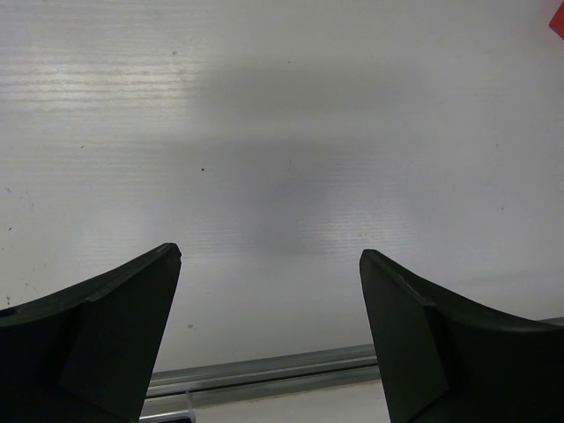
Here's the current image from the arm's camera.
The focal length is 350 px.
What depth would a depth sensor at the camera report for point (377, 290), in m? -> approx. 0.121 meters
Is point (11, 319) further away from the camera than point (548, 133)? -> nope
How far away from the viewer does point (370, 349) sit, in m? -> approx. 0.346 meters
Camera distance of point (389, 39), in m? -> approx. 0.253 meters
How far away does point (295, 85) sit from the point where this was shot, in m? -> approx. 0.251 meters
